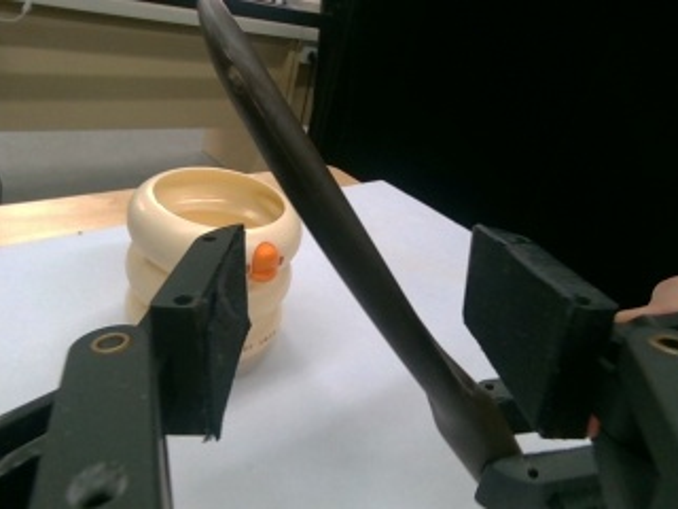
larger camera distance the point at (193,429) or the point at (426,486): The point at (426,486)
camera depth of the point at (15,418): 6.4 cm
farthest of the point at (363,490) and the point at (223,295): The point at (363,490)
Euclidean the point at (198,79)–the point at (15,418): 168.7 cm
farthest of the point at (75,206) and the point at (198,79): The point at (198,79)
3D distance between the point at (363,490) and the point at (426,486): 3.8 cm
